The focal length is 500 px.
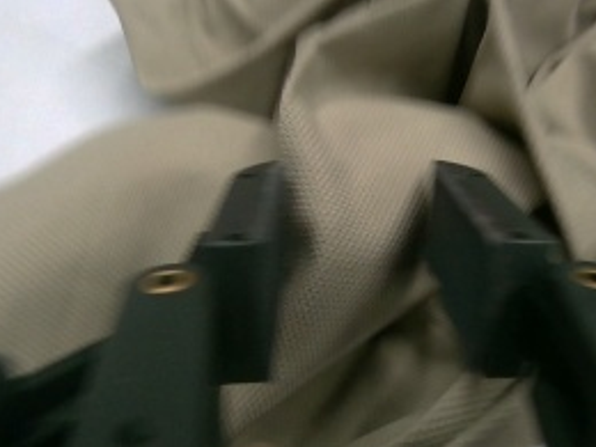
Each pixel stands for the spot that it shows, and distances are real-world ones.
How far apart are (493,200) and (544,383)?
34 millimetres

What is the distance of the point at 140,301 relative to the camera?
0.226 ft

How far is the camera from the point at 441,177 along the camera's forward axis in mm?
98

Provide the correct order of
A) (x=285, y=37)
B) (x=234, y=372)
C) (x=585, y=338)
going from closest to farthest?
(x=585, y=338) < (x=234, y=372) < (x=285, y=37)

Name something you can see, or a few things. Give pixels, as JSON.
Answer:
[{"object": "beige shirt", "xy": [349, 157]}]

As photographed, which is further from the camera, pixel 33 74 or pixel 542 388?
pixel 33 74

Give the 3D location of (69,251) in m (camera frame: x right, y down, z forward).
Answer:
(-0.049, 0.006, 0.110)

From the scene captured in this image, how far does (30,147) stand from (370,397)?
0.14m

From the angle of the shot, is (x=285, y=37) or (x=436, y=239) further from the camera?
(x=285, y=37)

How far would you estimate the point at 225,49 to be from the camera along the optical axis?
17.6 centimetres

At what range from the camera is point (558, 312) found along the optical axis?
0.215 feet

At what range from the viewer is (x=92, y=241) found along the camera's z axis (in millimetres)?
112

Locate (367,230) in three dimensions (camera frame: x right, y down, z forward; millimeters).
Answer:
(15, 1, 102)

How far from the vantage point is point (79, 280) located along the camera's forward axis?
0.359 ft

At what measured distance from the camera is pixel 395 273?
10.7 cm

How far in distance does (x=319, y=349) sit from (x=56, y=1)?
21.3 centimetres

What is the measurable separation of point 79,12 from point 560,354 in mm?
237

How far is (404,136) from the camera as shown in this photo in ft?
0.39
